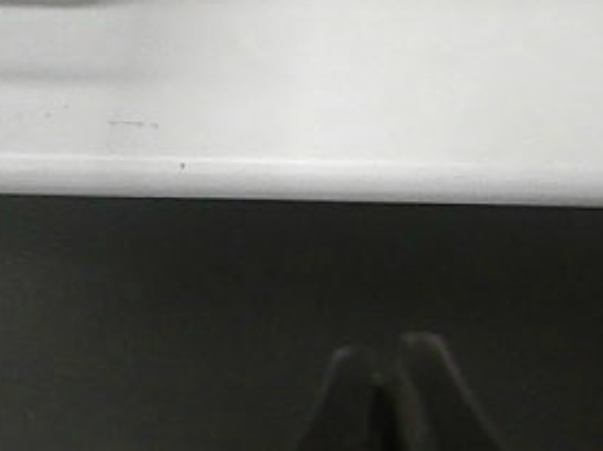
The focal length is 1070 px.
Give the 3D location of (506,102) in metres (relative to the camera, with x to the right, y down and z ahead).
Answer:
(0.085, -0.050, 0.434)

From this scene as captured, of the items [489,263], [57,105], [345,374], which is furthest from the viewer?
[489,263]

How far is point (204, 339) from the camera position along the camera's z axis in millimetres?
1220

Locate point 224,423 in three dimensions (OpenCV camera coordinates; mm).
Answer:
(-81, 211, 1176)

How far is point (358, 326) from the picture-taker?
1197mm

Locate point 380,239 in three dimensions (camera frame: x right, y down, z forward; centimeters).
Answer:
(8.5, 1.5, 115.1)

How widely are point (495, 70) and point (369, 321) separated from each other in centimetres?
77.6

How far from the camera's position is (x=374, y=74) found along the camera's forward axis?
1.469ft

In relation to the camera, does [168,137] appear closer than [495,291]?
Yes

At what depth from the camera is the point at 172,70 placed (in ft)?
1.51

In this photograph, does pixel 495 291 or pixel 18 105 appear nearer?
pixel 18 105

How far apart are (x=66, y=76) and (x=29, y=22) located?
0.04 meters

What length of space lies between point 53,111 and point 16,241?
2.495ft

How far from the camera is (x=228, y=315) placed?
1.23m

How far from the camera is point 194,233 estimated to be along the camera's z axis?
1.17 m

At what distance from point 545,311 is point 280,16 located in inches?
30.46

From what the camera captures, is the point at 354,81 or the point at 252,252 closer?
the point at 354,81

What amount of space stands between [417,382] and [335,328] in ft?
3.62

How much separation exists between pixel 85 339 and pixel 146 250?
0.13 meters

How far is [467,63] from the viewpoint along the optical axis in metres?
0.45

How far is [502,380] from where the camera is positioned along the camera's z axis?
3.758ft

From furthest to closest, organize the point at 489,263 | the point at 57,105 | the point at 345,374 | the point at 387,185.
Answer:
1. the point at 489,263
2. the point at 57,105
3. the point at 387,185
4. the point at 345,374

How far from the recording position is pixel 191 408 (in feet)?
3.90
